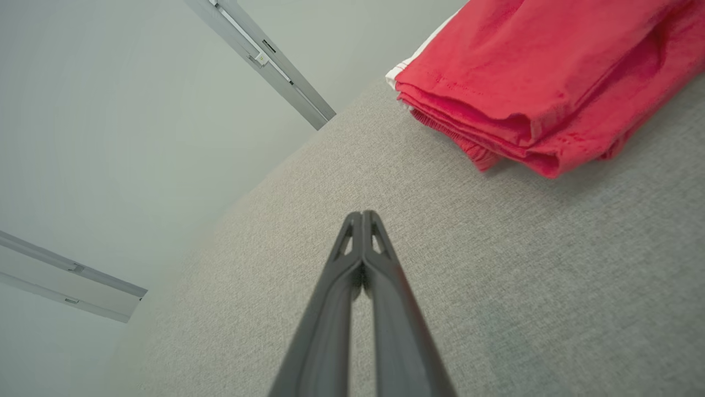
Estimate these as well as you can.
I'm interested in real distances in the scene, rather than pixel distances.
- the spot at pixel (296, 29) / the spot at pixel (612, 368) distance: 67.6 cm.
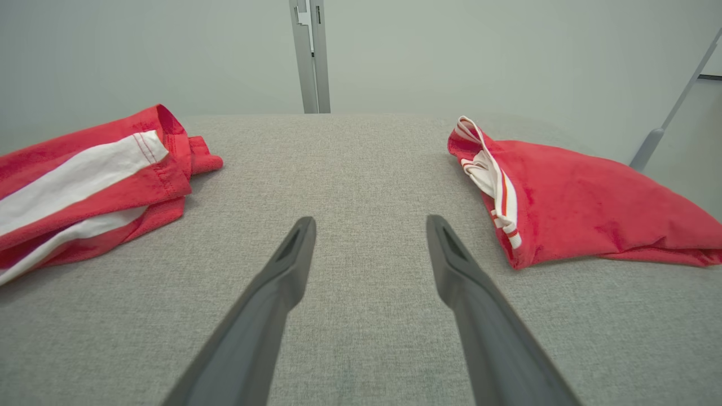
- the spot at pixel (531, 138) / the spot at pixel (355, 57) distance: 43.5 cm.
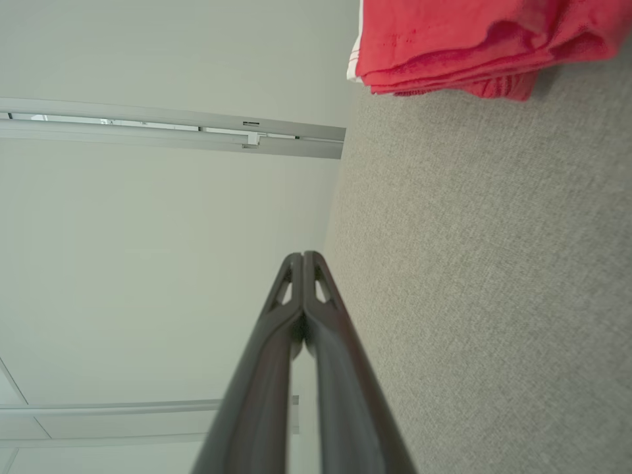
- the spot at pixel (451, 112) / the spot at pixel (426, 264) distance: 10.2 cm.
